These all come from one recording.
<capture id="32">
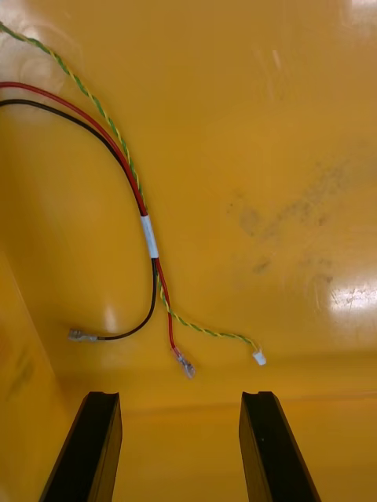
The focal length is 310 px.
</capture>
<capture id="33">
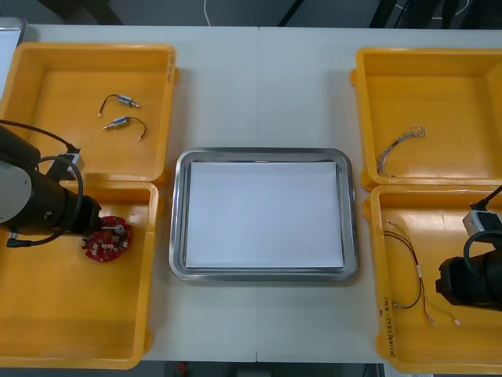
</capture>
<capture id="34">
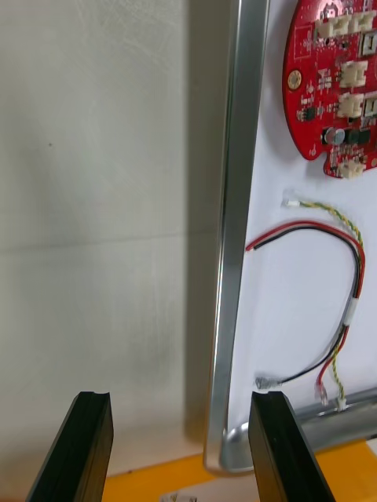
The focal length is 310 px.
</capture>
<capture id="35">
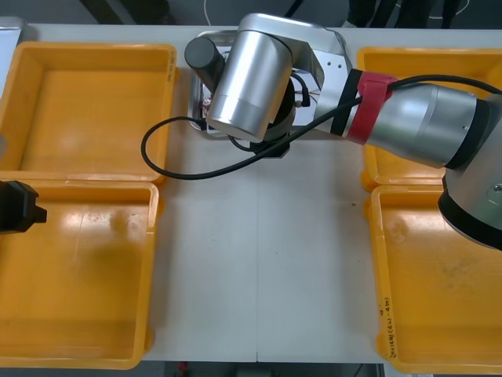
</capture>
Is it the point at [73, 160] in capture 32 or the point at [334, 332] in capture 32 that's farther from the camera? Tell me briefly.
The point at [334, 332] in capture 32, I'd say.
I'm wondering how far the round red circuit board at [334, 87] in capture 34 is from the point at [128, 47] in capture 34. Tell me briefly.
Close to 79 mm.
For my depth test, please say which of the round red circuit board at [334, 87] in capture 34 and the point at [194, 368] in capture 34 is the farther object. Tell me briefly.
The point at [194, 368] in capture 34 is deeper.
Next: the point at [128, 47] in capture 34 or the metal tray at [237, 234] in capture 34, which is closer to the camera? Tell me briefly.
The point at [128, 47] in capture 34 is closer.
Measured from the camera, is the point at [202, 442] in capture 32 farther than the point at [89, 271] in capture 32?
Yes
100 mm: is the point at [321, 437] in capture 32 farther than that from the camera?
Yes
